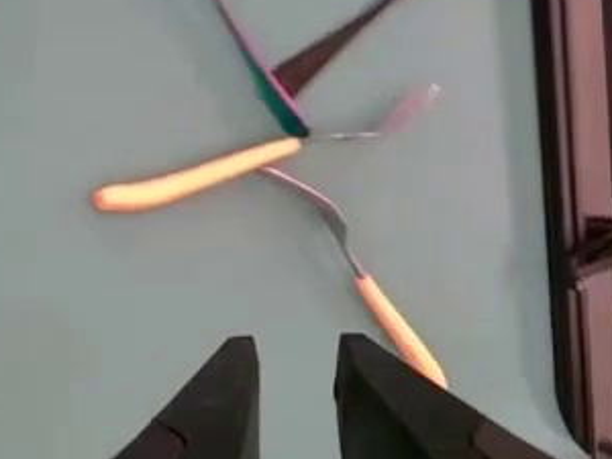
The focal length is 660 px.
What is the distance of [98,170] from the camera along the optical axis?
315 mm

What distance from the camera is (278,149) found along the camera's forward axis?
35.3 centimetres

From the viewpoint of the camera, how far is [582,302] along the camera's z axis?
18.91 inches

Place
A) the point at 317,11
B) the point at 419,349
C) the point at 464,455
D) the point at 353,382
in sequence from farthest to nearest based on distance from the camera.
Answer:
the point at 419,349 → the point at 317,11 → the point at 353,382 → the point at 464,455

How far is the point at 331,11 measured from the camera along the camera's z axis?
0.375 metres

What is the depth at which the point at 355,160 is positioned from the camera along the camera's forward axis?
0.392m

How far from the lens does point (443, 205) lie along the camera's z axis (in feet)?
1.408

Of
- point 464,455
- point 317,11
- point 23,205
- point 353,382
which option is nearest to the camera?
point 464,455

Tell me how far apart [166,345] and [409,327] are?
16.0cm

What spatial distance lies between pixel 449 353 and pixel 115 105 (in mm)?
267

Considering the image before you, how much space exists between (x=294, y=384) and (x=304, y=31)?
19.8 cm

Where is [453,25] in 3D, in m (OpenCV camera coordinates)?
(0.087, -0.122, 0.420)

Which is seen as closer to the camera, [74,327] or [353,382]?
[353,382]

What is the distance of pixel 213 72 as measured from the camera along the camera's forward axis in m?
0.341

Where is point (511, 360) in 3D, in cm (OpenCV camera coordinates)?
(14.1, 9.2, 47.4)

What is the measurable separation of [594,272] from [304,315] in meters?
0.215

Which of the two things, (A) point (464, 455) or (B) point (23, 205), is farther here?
(B) point (23, 205)

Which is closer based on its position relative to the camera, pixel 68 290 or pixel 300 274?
pixel 68 290

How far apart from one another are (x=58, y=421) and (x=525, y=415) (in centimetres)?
33.1

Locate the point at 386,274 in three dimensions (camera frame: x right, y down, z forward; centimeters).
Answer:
(4.8, 2.8, 41.2)

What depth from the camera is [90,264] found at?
31.6 cm

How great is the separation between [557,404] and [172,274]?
1.049 feet

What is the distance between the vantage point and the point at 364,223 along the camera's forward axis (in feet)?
1.309
